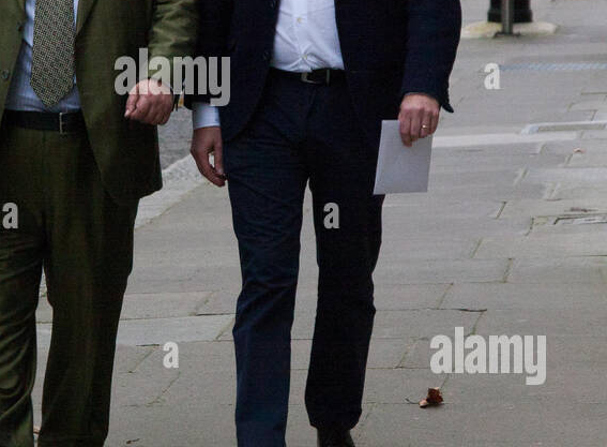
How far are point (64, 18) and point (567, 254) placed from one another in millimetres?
3248

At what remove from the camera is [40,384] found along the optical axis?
5.93 metres

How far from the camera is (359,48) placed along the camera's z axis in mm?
4657

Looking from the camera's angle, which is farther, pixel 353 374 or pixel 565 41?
pixel 565 41

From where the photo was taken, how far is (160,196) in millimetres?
9285

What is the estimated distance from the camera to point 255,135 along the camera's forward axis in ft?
15.4

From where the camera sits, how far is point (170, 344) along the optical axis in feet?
20.6

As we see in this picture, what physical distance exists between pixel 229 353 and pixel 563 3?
37.7 feet

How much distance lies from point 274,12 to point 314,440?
4.11 ft

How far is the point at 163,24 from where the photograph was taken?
4.68m

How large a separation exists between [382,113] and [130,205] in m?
0.65

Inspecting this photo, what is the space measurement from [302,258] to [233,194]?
10.0 feet

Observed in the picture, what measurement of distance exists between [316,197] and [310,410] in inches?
20.9

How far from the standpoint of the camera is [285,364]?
4.63 meters

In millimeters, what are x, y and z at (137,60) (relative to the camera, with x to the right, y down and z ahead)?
(-396, -389, 4693)

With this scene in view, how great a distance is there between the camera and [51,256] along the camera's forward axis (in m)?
4.73

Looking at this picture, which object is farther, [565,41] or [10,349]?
[565,41]

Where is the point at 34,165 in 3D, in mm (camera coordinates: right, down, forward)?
(-634, -136, 4631)

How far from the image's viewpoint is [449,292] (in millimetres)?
6948

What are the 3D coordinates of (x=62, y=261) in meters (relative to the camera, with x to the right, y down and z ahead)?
(-0.58, 0.09, 4.71)
